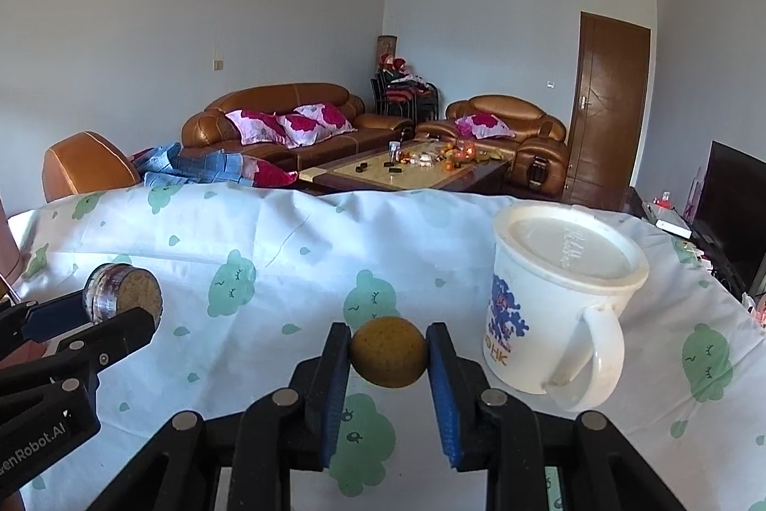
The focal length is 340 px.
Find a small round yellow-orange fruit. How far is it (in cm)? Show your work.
Pixel: (389, 349)
Opposite edges: (388, 316), (388, 387)
Apparent span = 387 − 316 = 71 px
Physical span ≈ 2.4 cm
Distance from the camera = focal length × physical span / apparent span = 340 × 2.4 / 71 = 11.5 cm
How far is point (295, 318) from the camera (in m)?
0.24
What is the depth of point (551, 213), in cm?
20.4
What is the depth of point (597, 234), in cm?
18.7
